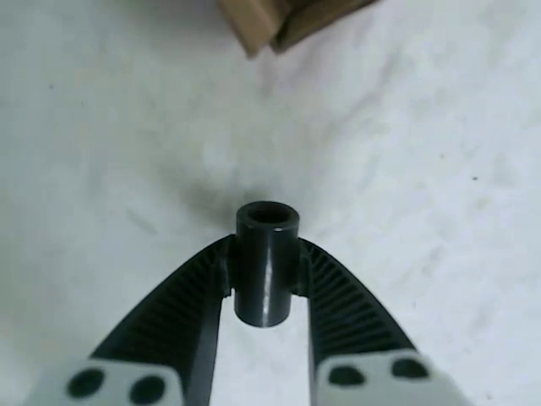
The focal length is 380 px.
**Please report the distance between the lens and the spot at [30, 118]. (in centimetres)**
12.1 centimetres

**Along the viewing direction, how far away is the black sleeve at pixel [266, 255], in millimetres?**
115 millimetres

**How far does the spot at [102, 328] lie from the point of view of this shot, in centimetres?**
15.8 centimetres

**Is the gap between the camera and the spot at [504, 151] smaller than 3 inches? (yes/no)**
no

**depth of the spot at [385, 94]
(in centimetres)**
11.5 centimetres

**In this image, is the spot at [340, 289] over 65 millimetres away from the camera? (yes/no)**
yes

